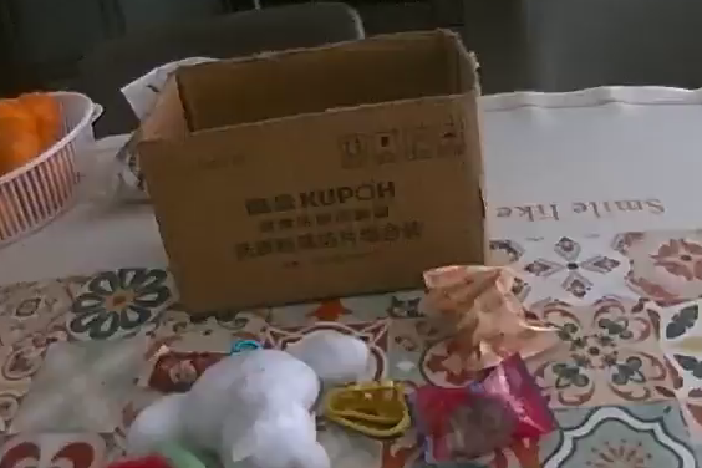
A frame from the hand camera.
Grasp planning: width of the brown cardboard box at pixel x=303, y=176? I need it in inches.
9.0 inches.
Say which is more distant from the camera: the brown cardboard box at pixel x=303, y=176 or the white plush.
The brown cardboard box.
